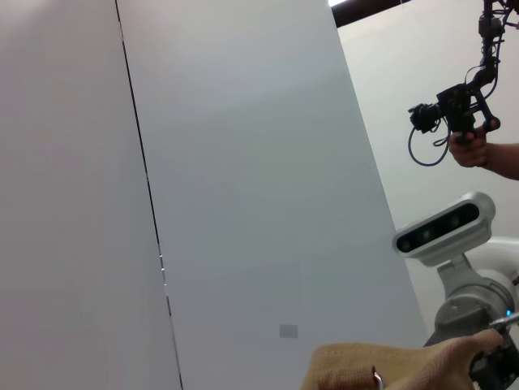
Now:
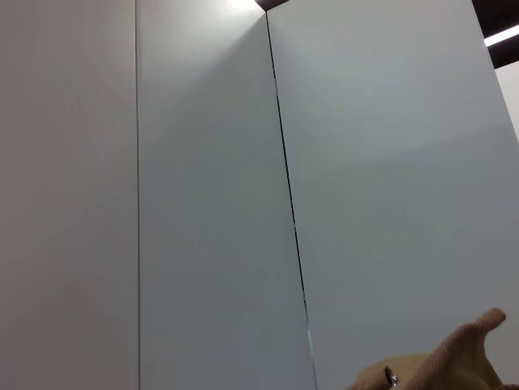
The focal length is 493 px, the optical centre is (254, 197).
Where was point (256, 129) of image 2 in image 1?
[99, 78]
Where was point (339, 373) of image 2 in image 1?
[196, 324]
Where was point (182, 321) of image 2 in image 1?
[14, 291]
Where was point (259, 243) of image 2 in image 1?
[107, 201]
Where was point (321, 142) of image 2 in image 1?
[172, 93]
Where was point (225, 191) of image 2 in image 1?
[63, 146]
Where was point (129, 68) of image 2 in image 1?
out of view
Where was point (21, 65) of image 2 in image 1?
out of view
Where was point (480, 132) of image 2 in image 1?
[321, 83]
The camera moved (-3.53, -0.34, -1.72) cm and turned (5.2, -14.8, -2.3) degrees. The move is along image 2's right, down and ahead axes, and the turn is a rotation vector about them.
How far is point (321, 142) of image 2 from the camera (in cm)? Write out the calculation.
Same point in image 1: (172, 93)
Lens distortion: small
Without the rotation = (172, 93) rotated by (-5.2, 14.8, 2.3) degrees = (304, 139)
Disparity in x = 304 − 321 = -17 px
Pixels from centre = 304 − 254 = 50 px
Depth = (focal length × move right − pixels from centre × move ahead) ÷ disparity = (493 × (-3.53) − 50 × (-1.72)) ÷ (-17) = (-1740.29 − (-86)) ÷ (-17) = -1654.29 ÷ (-17) = 97.3 cm
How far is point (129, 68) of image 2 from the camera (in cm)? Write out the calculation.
Same point in image 1: out of view, so can't triangulate
Depth by eye ≈ 67.2 cm
